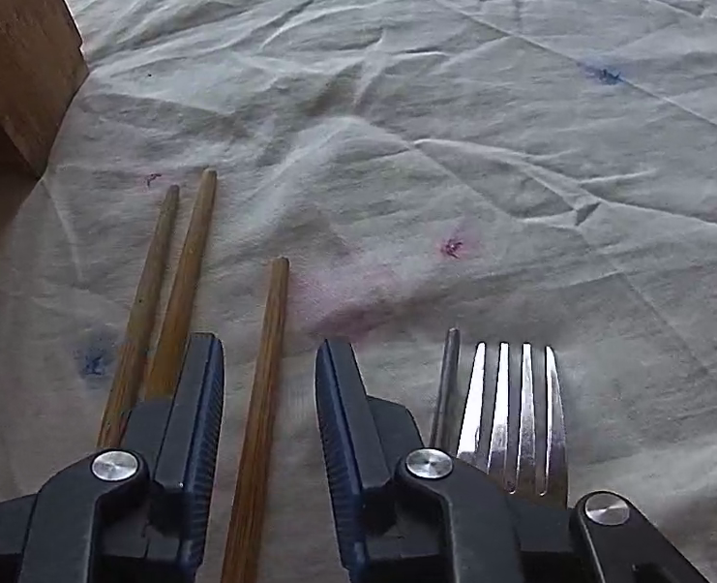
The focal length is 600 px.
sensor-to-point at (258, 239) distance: 6 inches.
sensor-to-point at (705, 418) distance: 5 inches.
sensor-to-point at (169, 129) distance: 7 inches.
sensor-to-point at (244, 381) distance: 5 inches.
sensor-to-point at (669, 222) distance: 6 inches.
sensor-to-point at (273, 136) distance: 7 inches.
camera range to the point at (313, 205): 6 inches.
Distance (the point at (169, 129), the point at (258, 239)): 2 inches.
